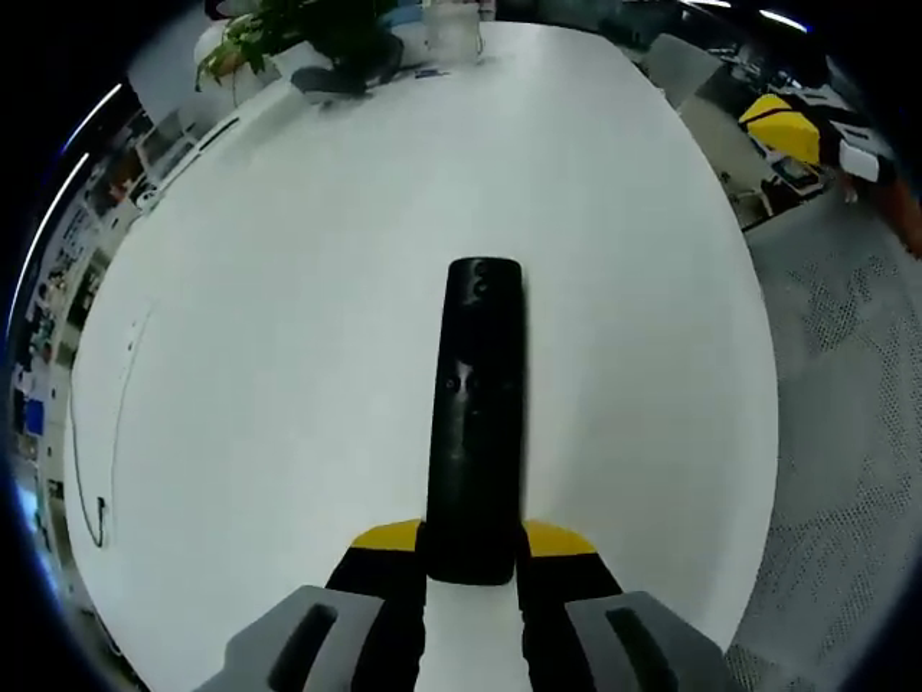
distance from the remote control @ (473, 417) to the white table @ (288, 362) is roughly 11.7 cm
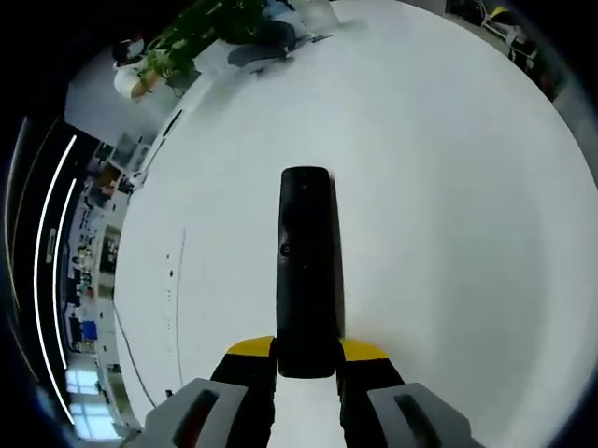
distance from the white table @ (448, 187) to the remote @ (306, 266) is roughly 12.0 cm
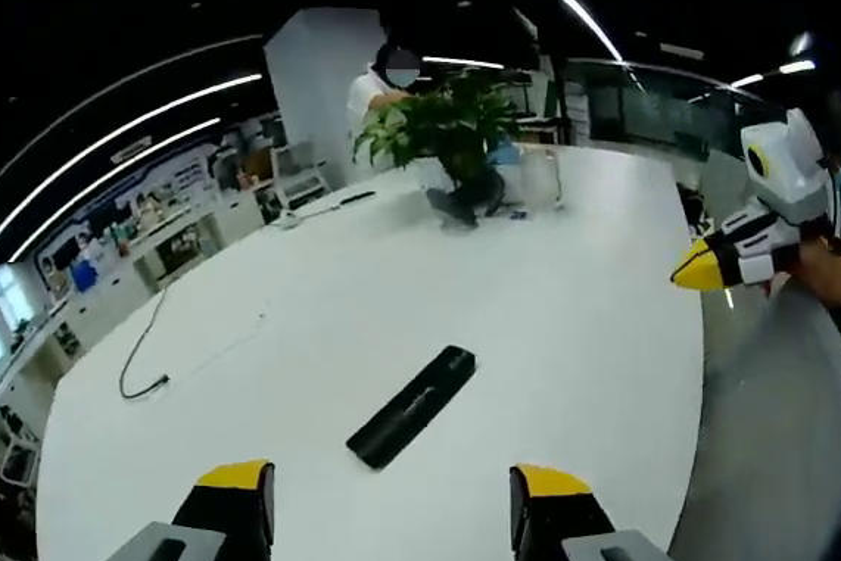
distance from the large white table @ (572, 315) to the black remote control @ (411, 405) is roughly 22.1 cm
